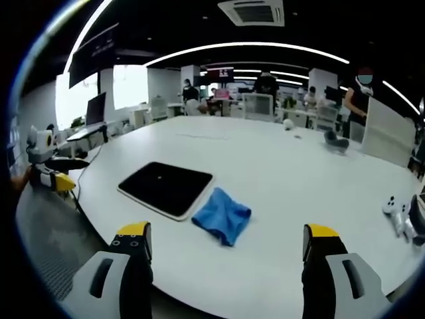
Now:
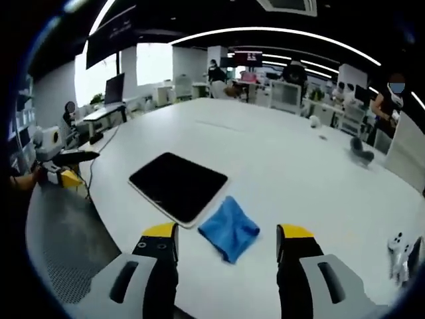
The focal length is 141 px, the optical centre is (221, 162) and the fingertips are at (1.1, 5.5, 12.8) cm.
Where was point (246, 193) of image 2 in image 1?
[232, 187]
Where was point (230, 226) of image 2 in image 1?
[223, 212]
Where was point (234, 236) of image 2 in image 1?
[227, 221]
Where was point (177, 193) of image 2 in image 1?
[167, 193]
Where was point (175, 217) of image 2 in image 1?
[167, 213]
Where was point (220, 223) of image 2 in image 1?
[212, 211]
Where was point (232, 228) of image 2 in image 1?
[225, 214]
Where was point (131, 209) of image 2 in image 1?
[122, 212]
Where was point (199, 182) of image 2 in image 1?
[186, 182]
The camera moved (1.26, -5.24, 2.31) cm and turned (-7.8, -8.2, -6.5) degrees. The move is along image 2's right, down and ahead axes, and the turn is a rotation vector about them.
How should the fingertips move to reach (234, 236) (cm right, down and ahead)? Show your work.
Match in image 1: (227, 221)
Lens distortion: too large to triangulate
Depth ≈ 19.9 cm
Right of the camera ≈ 2.0 cm
Down from the camera ≈ 11.7 cm
Offset = (right, down, depth) - fingertips = (2.0, 11.7, 19.9) - (1.1, 5.5, 12.8) = (0.9, 6.2, 7.1) cm
Between the fingers? no
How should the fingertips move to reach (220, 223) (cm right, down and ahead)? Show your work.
Match in image 1: (212, 211)
Lens distortion: too large to triangulate
Depth ≈ 22.5 cm
Right of the camera ≈ -0.1 cm
Down from the camera ≈ 10.4 cm
Offset = (right, down, depth) - fingertips = (-0.1, 10.4, 22.5) - (1.1, 5.5, 12.8) = (-1.2, 4.9, 9.7) cm
Between the fingers? no
